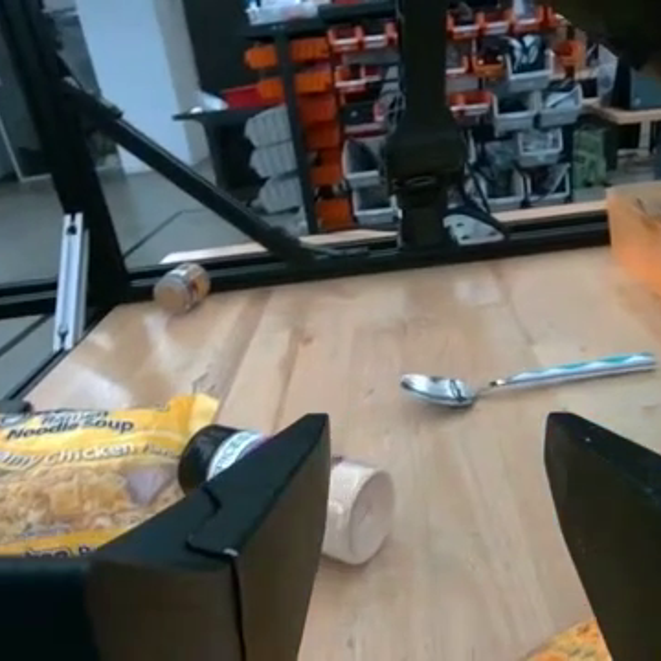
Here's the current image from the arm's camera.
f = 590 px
The gripper needs to line up with the spoon at x=524, y=379; what side-to-side move does that take, in cm? Round it.
Answer: Right by 9cm.
How much more forward travel do the fingers need to be level with the spoon at x=524, y=379, in cm? Round it.
Answer: 28cm.
